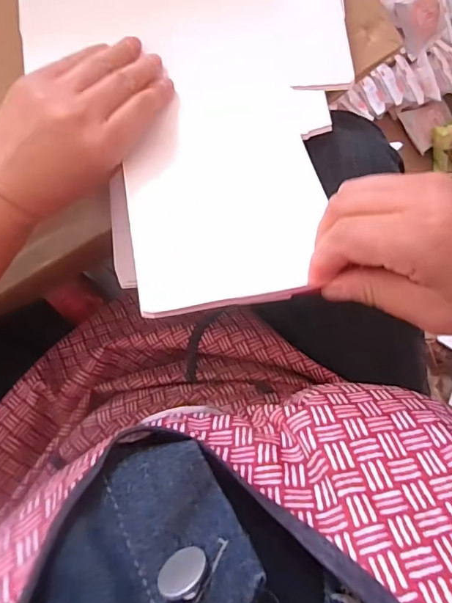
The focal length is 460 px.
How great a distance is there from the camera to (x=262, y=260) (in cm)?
27.3

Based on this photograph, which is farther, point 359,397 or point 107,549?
point 359,397

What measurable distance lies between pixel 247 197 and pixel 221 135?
0.172 ft

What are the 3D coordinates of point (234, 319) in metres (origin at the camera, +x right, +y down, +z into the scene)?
(0.010, 0.009, 0.406)

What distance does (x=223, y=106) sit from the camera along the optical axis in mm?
313

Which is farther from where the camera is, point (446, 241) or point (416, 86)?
point (416, 86)

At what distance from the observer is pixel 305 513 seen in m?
0.185

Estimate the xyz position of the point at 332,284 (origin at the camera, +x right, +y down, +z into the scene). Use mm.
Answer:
(56, -12, 237)

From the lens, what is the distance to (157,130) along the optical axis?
11.43 inches

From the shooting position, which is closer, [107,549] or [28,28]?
[107,549]

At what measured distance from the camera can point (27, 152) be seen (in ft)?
0.845

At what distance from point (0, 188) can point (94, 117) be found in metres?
0.067

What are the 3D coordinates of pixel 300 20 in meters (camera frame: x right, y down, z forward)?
(0.060, -0.223, 0.326)

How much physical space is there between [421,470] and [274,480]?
5.8 centimetres

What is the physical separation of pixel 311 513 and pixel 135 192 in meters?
0.188

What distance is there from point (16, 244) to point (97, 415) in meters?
0.165

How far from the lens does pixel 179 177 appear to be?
28.7 cm

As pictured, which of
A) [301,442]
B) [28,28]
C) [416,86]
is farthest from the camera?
[416,86]

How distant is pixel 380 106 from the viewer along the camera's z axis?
0.691 metres

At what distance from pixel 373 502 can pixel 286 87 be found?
10.81 inches

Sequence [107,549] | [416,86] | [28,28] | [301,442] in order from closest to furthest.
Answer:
[107,549], [301,442], [28,28], [416,86]

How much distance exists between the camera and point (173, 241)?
265 mm

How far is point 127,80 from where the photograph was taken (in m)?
0.272
